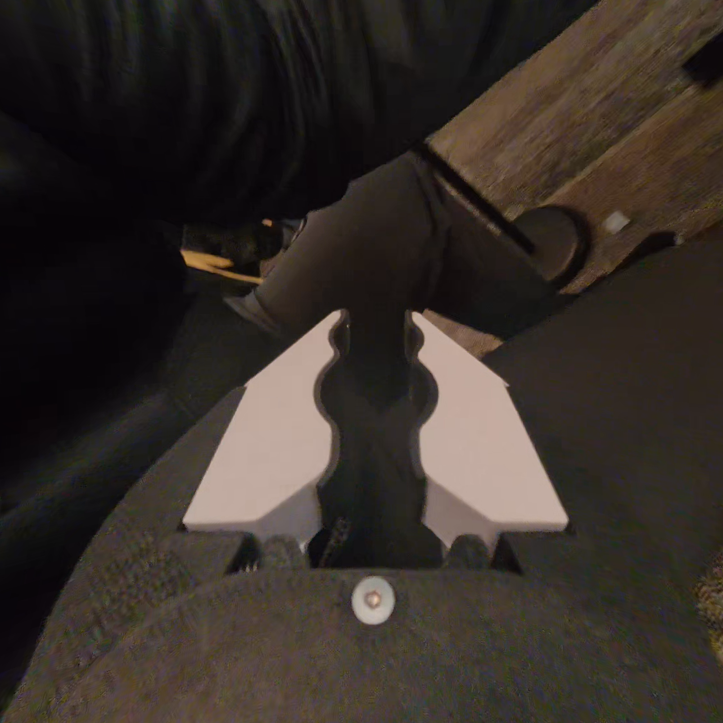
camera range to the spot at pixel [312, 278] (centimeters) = 36.4
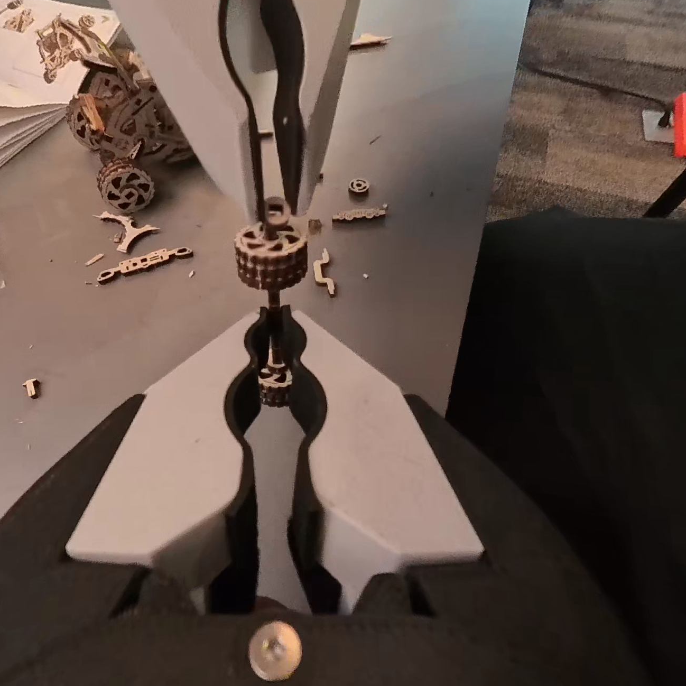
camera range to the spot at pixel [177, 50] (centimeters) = 9.0
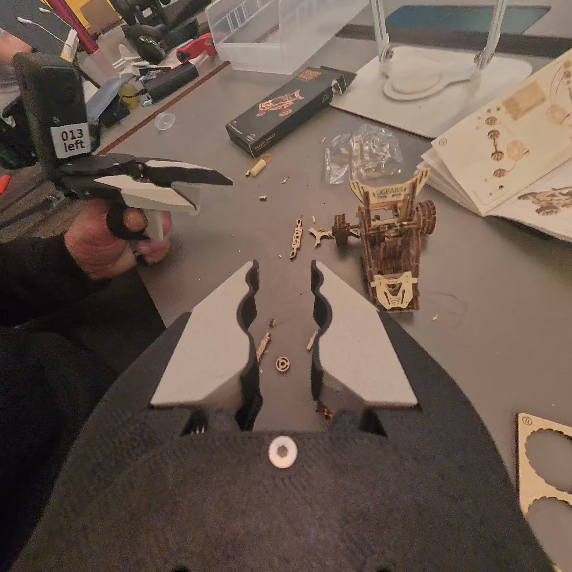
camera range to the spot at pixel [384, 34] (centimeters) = 34.8
